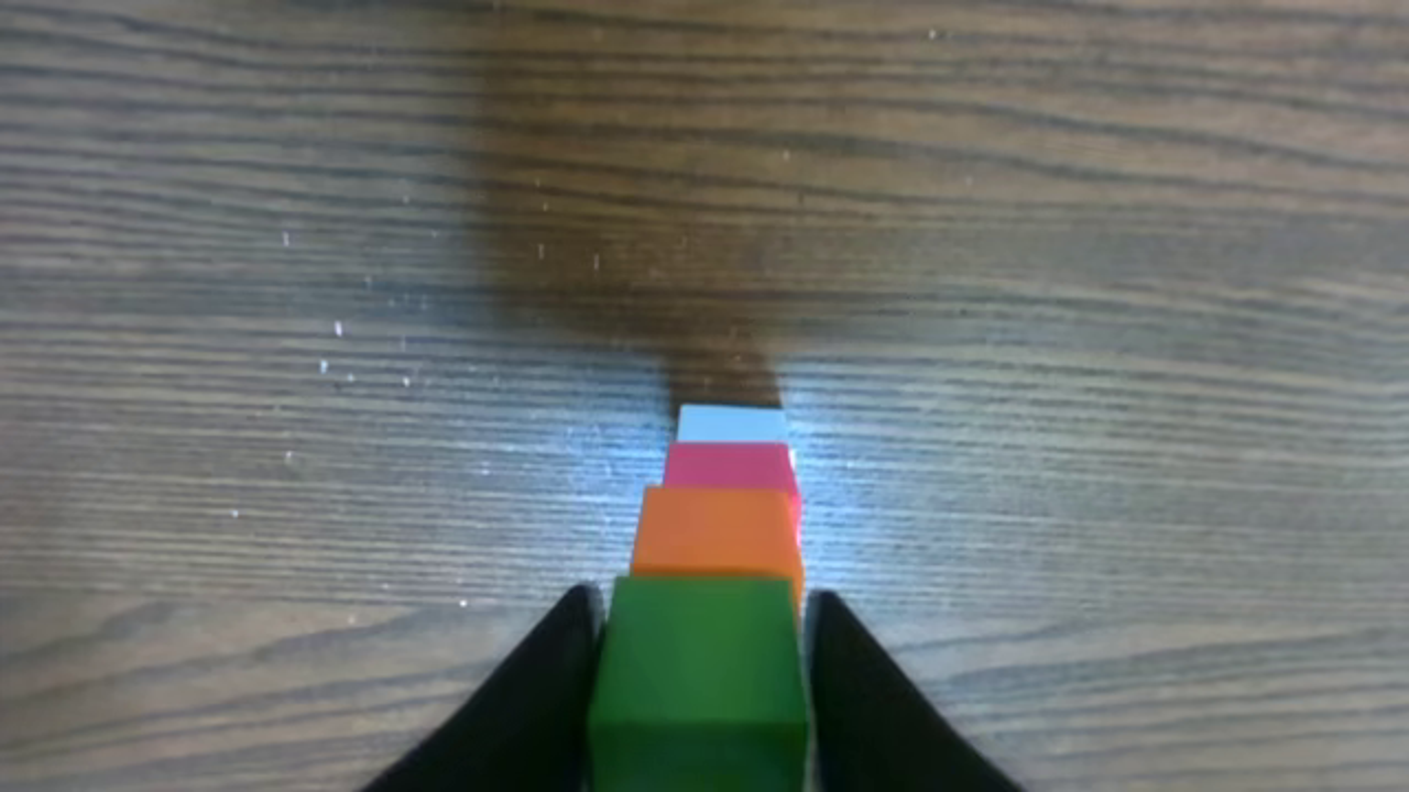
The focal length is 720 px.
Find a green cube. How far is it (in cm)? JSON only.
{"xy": [696, 718], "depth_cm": 7.2}
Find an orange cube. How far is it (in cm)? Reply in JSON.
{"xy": [712, 531], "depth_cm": 11.3}
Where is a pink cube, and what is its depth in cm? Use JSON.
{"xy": [727, 465], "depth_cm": 14.4}
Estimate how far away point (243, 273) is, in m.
0.17
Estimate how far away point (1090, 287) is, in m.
0.17
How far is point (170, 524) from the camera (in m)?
0.20
